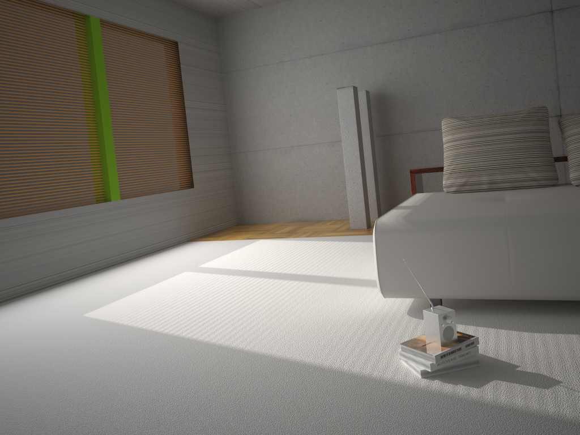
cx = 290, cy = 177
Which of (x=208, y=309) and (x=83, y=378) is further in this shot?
(x=208, y=309)

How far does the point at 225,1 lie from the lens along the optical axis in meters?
6.85

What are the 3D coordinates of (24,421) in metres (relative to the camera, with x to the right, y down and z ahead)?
(-1.03, 0.95, 1.94)

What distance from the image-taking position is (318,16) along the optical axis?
22.7 feet

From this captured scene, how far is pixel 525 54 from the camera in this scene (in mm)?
5964

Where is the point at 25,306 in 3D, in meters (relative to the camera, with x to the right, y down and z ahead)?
(-2.03, 0.99, 3.84)

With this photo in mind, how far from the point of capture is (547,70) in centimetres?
588

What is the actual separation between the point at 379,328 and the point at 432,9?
494cm

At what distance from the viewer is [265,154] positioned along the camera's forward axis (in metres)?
7.39

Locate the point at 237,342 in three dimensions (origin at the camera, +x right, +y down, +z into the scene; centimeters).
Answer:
(-27, 85, 257)

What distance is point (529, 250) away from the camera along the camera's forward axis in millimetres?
2450

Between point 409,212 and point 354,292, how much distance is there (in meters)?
0.67

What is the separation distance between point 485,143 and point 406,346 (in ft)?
7.25

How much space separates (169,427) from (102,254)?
3588 mm

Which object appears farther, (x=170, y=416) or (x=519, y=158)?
(x=519, y=158)

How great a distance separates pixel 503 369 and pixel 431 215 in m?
0.96

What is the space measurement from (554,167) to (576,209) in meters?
1.25

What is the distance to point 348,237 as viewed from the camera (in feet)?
17.9

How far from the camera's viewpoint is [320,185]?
7.09m

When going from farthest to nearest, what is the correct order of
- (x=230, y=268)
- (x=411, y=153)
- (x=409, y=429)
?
(x=411, y=153) > (x=230, y=268) > (x=409, y=429)

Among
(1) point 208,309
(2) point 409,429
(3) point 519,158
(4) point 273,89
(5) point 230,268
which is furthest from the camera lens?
(4) point 273,89

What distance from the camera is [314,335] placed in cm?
256

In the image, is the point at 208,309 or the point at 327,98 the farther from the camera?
the point at 327,98
